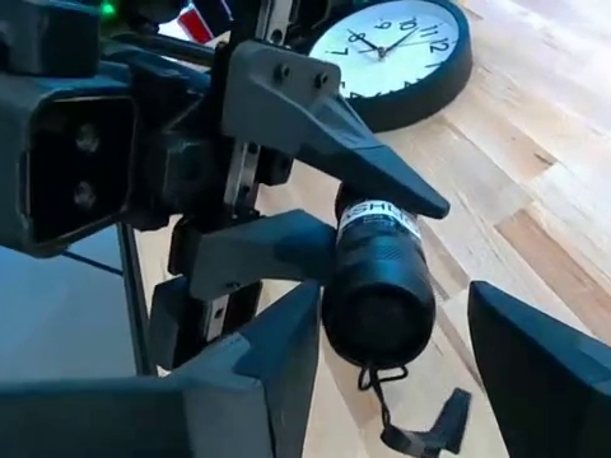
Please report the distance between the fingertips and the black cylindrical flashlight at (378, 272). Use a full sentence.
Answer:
From the fingertips, the distance to the black cylindrical flashlight at (378, 272) comes to 18 mm.
